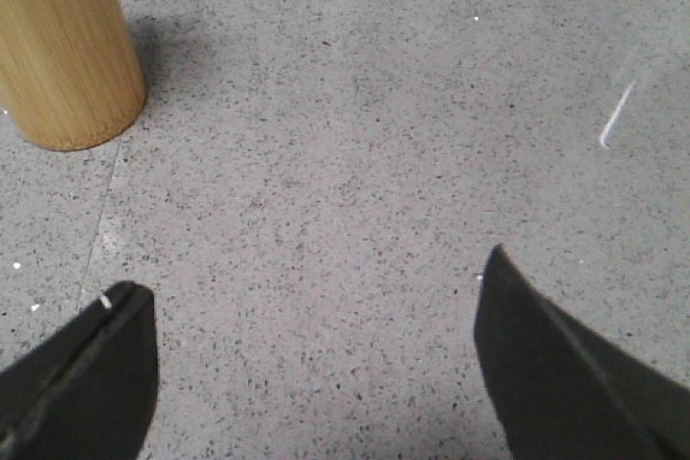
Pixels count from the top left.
<question>What's the forward offset of the bamboo holder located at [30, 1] from the fingertips along the tool axis (cm)? Round it.</question>
<answer>18 cm</answer>
<question>Side offset from my fingertips to the bamboo holder (cm)? Round it.</question>
<answer>left: 13 cm</answer>
